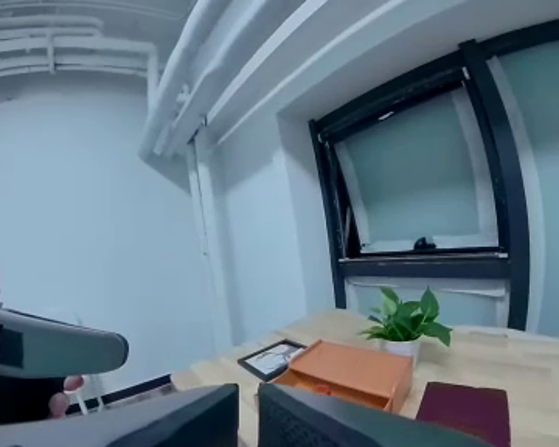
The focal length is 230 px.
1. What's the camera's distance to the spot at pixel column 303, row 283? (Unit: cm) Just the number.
122.1
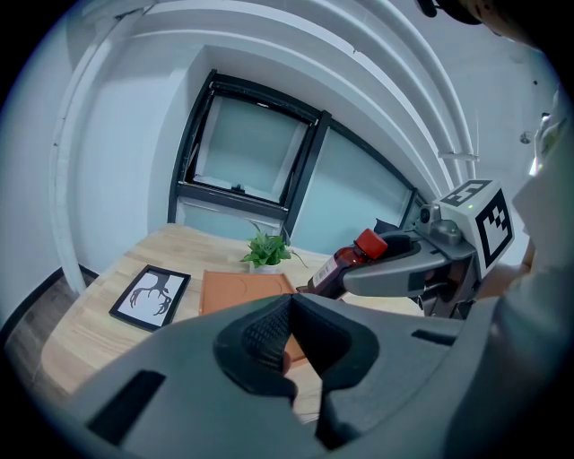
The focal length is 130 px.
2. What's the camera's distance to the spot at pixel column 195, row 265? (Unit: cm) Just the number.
41.9
